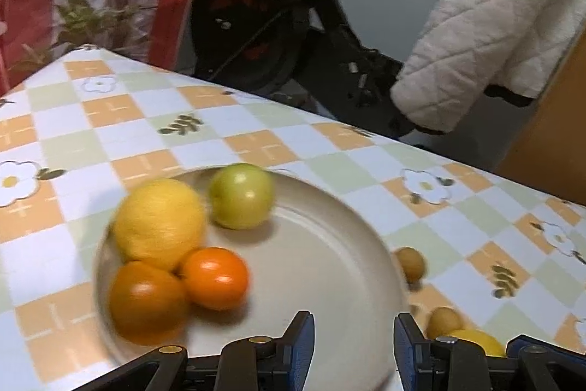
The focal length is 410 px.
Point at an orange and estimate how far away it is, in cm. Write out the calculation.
Location: (214, 276)
Opposite edges: (214, 247), (214, 309)
Size in the image = 309 − 247 = 62 px
Physical size ≈ 3.4 cm
Depth = focal length × physical size ÷ size in the image = 410 × 3.4 ÷ 62 = 22.5 cm
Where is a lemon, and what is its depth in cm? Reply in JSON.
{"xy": [159, 222], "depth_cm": 20.4}
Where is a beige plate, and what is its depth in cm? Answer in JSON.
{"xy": [317, 259], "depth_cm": 28.6}
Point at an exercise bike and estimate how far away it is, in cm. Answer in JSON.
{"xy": [253, 36], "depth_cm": 110.0}
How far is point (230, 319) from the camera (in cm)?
23.2
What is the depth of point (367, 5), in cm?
121.3
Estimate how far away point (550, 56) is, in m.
0.71
